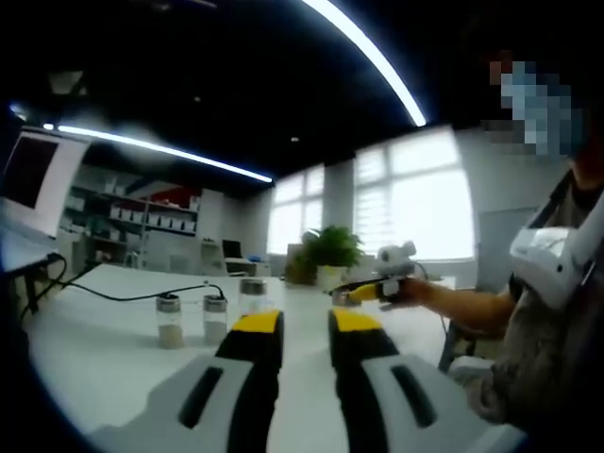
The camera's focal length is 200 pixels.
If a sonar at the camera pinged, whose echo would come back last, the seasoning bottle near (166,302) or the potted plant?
the potted plant
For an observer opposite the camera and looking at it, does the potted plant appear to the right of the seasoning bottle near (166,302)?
no
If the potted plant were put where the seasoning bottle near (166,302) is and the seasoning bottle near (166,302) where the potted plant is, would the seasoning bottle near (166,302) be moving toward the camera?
no
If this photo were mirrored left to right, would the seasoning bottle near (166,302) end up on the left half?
no
